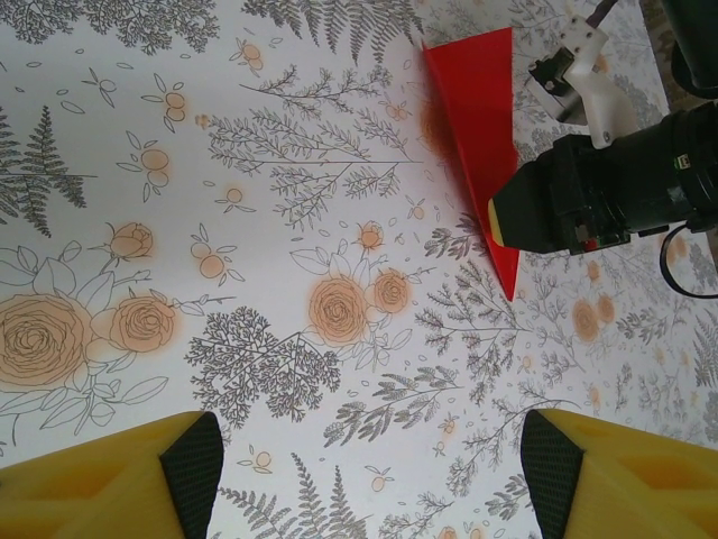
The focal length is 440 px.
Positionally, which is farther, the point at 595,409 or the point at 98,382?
the point at 595,409

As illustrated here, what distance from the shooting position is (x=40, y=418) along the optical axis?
0.178 meters

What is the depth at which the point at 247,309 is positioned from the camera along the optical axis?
0.765 ft

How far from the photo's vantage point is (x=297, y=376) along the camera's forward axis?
0.791ft

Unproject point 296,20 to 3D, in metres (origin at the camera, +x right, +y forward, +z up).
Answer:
(-0.044, 0.289, 0.166)

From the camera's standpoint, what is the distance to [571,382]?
37.2 centimetres

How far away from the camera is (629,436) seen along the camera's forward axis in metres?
0.074

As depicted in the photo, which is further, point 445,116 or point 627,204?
point 445,116

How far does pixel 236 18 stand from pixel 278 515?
0.931 ft

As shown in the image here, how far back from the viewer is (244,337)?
0.753 feet

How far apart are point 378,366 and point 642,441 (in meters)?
0.204

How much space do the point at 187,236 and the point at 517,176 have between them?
207mm

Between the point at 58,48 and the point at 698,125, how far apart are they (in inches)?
12.62

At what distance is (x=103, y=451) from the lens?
0.072 m

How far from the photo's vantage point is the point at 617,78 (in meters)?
0.544

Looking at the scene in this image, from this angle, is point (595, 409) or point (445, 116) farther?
point (595, 409)

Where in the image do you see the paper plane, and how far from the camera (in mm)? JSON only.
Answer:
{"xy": [477, 125], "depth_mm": 342}

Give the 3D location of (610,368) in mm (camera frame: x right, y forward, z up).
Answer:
(235, 410, -93)
